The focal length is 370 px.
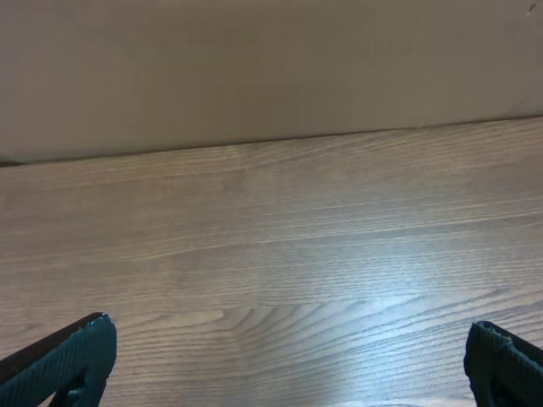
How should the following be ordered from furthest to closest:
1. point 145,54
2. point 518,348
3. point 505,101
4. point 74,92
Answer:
1. point 505,101
2. point 74,92
3. point 145,54
4. point 518,348

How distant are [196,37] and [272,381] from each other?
15.81 inches

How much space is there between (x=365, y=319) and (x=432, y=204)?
0.191 metres

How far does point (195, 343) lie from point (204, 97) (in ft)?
1.034

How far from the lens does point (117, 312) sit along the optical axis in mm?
511

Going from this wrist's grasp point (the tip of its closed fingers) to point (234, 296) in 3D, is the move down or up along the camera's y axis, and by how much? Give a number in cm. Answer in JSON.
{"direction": "down", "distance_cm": 9.2}

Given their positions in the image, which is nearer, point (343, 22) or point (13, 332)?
point (343, 22)

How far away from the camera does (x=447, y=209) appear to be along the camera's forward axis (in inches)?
20.04

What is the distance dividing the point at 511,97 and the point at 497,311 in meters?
0.294

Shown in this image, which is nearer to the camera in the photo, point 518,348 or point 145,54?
point 518,348

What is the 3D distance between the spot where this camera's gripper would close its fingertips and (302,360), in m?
0.400

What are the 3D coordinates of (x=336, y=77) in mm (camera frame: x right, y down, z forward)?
(78, -150, 433)

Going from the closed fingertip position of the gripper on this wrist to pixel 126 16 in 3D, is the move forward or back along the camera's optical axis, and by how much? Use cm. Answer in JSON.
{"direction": "forward", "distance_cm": 24.4}

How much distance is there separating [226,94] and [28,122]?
283 mm

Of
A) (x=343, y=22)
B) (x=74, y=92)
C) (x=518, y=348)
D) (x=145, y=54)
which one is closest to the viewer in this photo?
(x=518, y=348)

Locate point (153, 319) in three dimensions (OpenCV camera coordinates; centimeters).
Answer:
(-15.8, 15.6, 50.1)

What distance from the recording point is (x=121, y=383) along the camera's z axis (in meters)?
0.475

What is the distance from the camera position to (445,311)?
1.506 feet

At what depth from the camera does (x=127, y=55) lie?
391 mm

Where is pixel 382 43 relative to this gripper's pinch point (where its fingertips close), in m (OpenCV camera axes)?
(0.112, -0.201, 0.282)

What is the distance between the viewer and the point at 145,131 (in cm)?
54.7

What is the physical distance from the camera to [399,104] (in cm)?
49.4

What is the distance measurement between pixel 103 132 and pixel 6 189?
0.207 metres

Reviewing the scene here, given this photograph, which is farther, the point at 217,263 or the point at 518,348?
the point at 217,263

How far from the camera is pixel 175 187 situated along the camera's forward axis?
57.5 cm

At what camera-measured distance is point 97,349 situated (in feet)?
0.294

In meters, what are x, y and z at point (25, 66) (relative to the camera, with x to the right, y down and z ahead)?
(-0.263, -0.147, 0.406)
